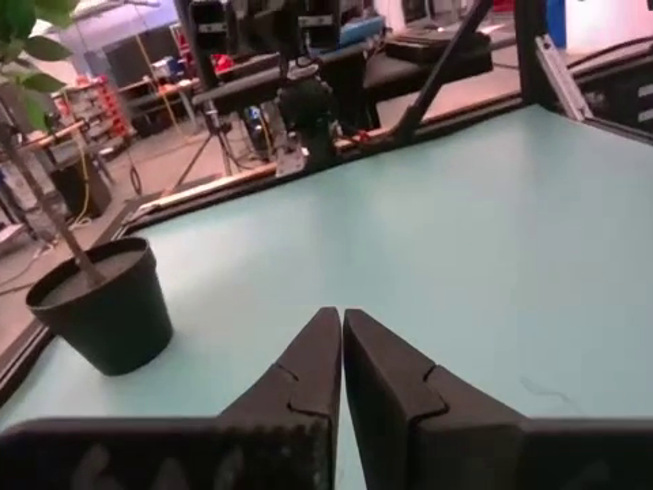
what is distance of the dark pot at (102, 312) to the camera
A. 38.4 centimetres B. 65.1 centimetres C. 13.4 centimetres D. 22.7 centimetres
A
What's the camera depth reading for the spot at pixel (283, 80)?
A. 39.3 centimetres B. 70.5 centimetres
B
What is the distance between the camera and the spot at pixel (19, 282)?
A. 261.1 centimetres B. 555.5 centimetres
A
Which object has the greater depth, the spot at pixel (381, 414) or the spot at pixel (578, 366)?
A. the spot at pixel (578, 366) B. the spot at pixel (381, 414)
A
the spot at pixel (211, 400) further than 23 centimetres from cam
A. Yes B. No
A
